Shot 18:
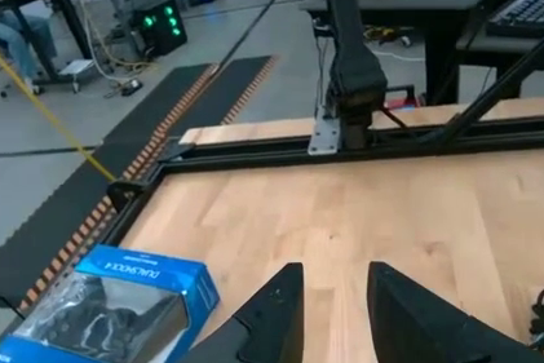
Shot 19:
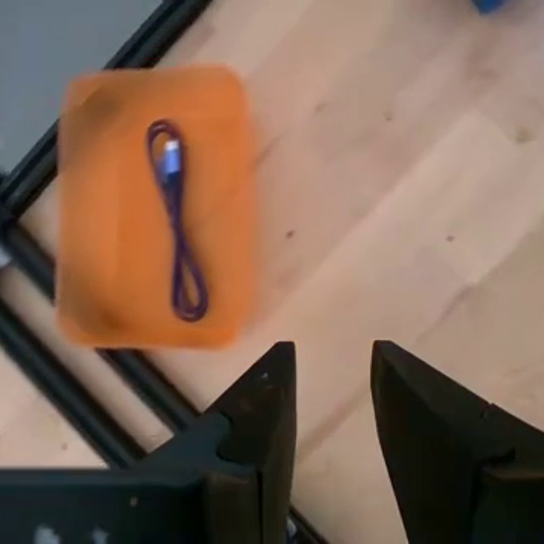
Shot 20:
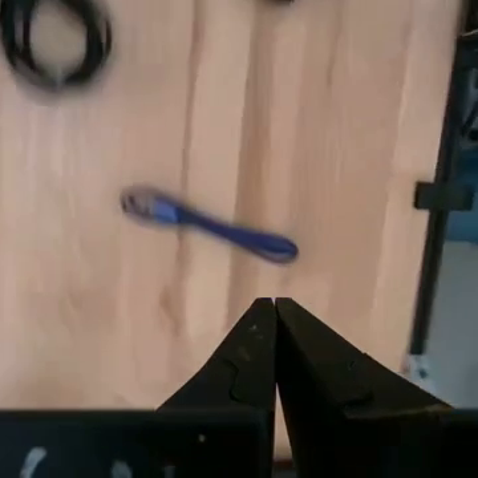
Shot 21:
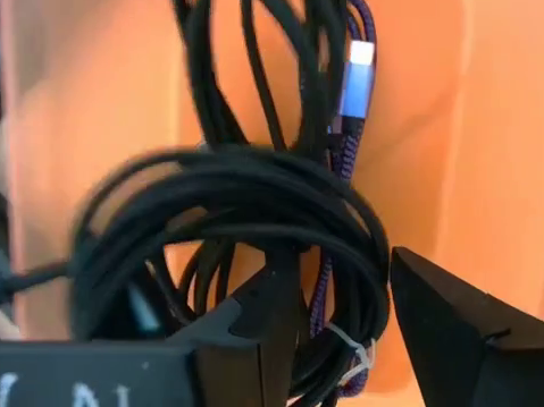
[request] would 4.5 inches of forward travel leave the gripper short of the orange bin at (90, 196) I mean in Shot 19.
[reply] yes
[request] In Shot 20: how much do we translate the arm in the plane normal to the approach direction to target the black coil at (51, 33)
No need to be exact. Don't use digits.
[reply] six inches to the left; four inches up
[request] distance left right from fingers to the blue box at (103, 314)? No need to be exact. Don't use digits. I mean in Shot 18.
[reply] nine inches to the left
